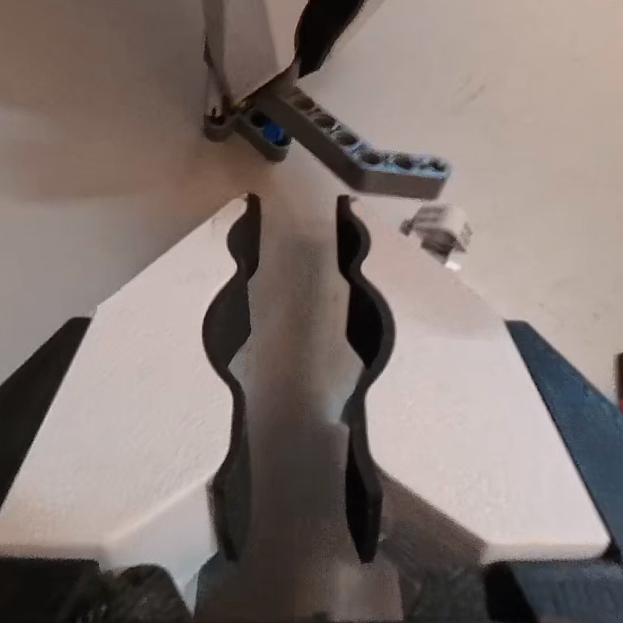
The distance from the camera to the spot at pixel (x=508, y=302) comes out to 17.1 centimeters.
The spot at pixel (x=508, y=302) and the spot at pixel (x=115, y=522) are 13.2 centimeters apart.
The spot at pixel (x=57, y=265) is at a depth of 15.0 centimeters.
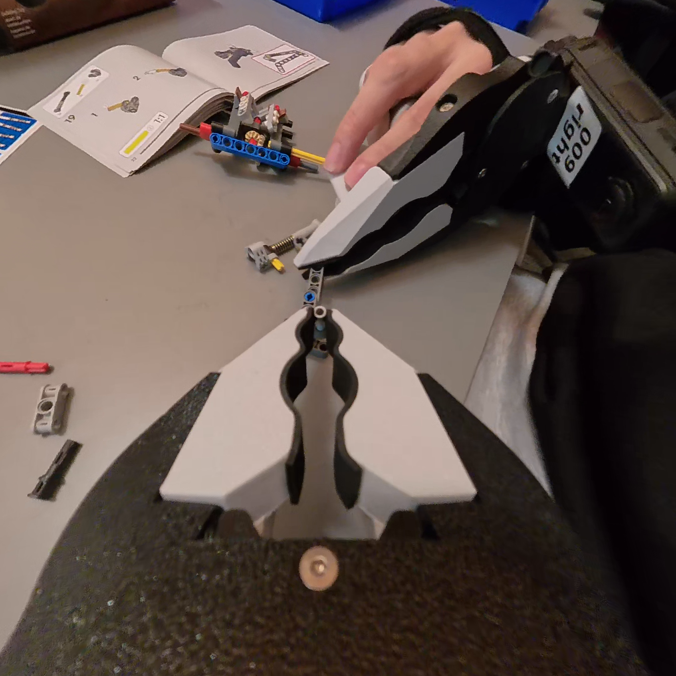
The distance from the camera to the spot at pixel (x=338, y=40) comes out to 39.3 centimeters.
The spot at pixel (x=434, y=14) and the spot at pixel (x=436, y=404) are 21.6 centimeters apart.
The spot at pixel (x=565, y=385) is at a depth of 22.1 centimeters.
